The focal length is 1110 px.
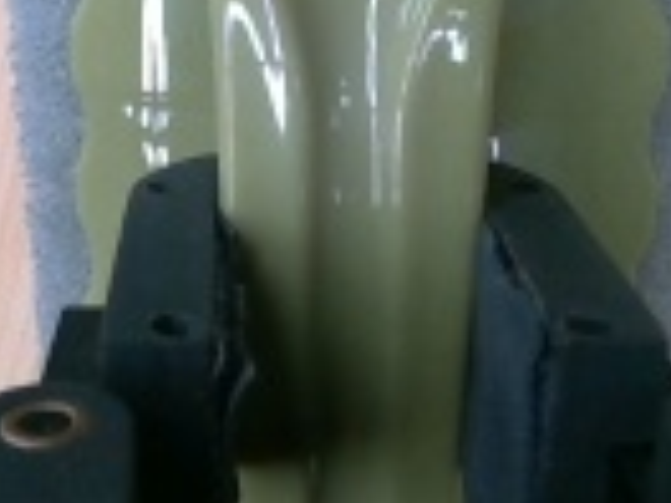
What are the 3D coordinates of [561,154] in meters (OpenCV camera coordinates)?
(0.024, -0.010, 0.120)

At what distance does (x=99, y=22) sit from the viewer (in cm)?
11.5

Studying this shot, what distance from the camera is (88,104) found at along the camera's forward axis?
12.4 centimetres

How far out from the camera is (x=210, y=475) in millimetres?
79

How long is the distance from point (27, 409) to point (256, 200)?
28 millimetres

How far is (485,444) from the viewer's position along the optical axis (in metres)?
0.093

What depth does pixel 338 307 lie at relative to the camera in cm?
9.4

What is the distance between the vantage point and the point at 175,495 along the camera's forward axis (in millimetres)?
79

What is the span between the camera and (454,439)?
0.097m

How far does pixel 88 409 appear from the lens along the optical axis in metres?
0.074

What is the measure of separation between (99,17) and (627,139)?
5.8cm

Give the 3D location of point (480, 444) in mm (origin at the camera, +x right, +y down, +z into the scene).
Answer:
(12, 16, 94)

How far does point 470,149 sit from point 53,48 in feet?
0.205

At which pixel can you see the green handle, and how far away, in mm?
(343, 165), 92 mm
